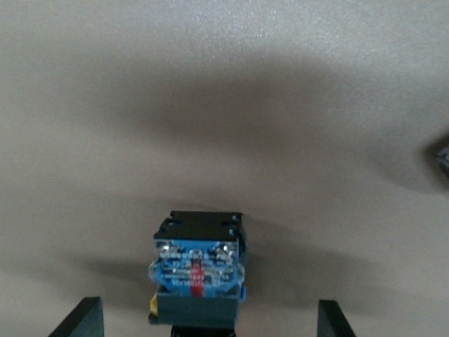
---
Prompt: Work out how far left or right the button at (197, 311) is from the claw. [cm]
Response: 0.5 centimetres to the left

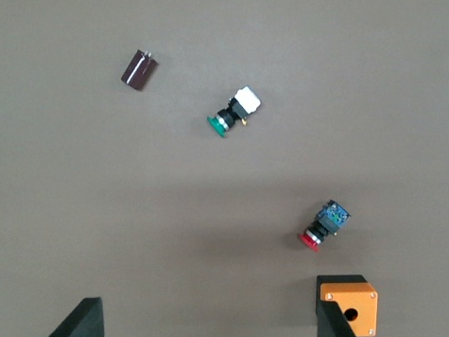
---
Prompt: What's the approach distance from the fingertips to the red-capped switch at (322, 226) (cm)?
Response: 39.1 centimetres

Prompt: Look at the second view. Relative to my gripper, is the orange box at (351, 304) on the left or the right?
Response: Right

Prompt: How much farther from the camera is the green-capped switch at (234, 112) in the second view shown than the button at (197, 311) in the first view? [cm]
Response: 39.0 centimetres

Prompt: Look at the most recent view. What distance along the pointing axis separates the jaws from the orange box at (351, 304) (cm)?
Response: 35.7 centimetres

